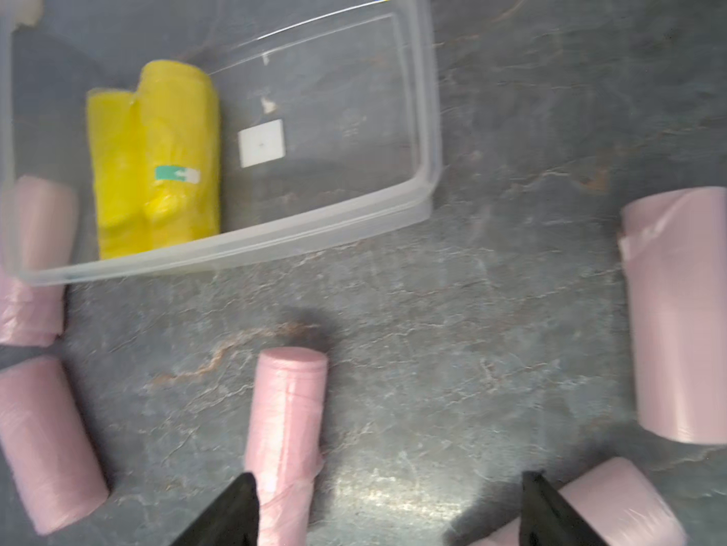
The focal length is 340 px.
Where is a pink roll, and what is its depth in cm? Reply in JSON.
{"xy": [22, 396], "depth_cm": 29.4}
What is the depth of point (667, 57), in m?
0.223
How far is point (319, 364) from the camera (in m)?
0.242
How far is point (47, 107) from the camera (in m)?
0.348
